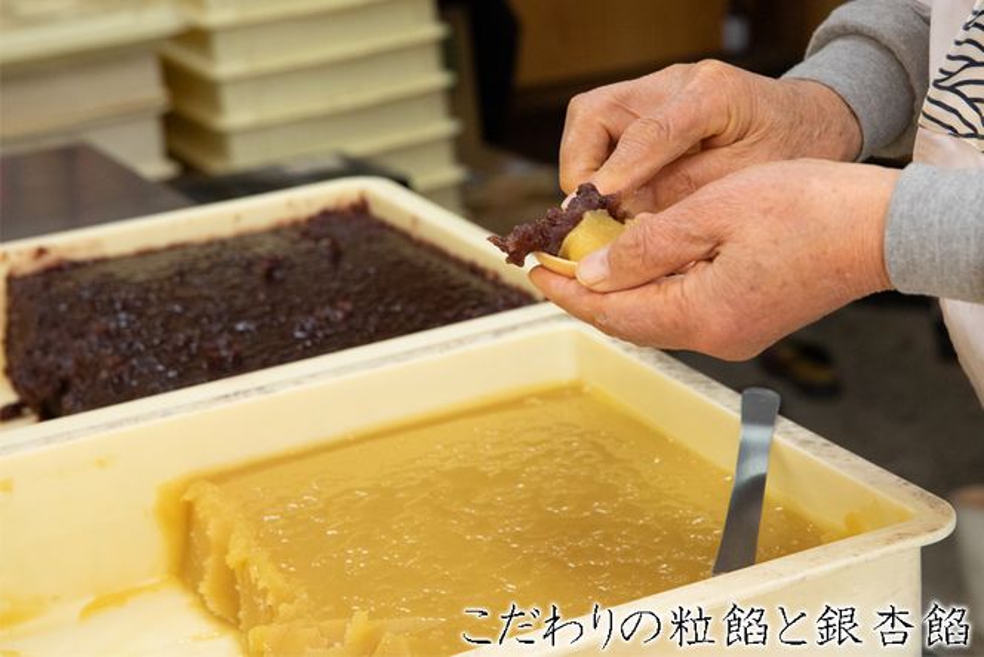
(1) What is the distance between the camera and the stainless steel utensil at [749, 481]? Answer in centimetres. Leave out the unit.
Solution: 110.9
